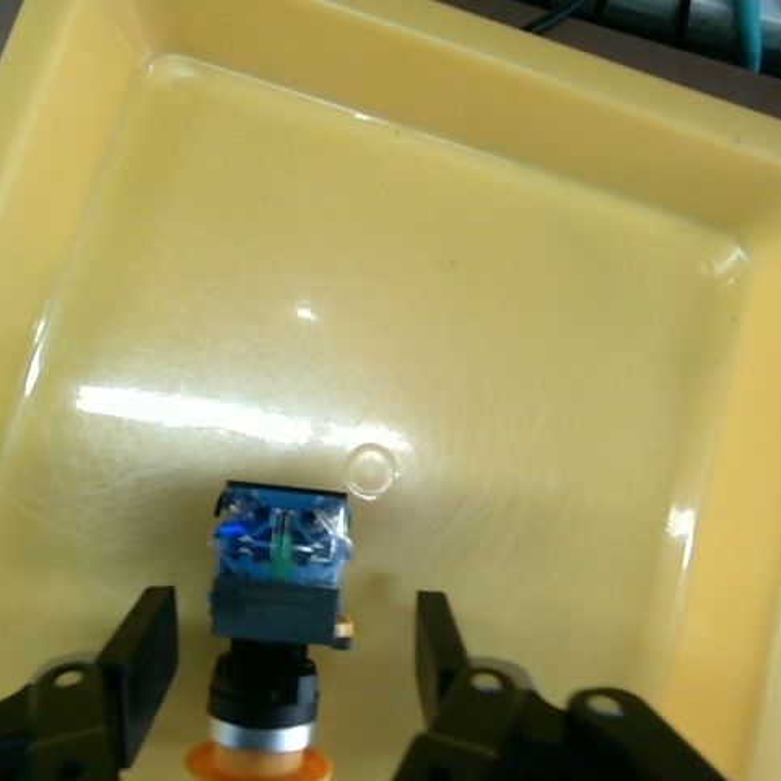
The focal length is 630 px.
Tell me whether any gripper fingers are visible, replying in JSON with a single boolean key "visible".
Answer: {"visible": true}
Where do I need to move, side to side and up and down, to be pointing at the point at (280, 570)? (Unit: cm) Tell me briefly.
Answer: Approximately 0.5 centimeters to the left and 1.3 centimeters up.
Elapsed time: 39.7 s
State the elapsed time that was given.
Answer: The elapsed time is 39.7 s.
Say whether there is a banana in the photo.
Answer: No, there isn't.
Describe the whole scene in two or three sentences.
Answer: A shiny yellow tray with raised sides fills most of the view, and light reflects off its scratched floor. A component with a blue and black body, a silver ring and an orange end lies in it near the bottom of the photo. Two dark gripper fingers reach in from the bottom edge, one on each side of the component.
